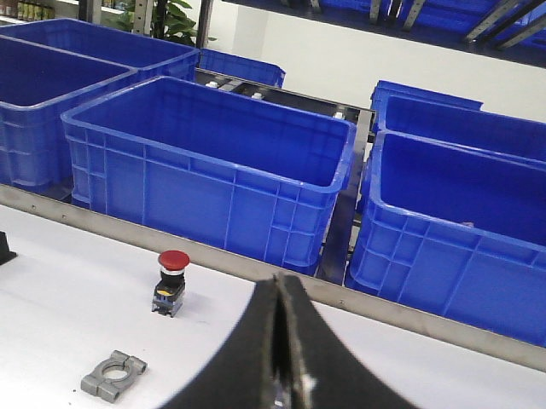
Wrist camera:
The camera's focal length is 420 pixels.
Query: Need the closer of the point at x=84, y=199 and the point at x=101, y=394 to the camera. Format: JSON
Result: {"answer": "point at x=101, y=394"}
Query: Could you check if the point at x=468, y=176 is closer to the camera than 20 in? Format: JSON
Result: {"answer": false}
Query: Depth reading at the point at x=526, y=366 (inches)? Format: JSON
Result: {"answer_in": 23.2}
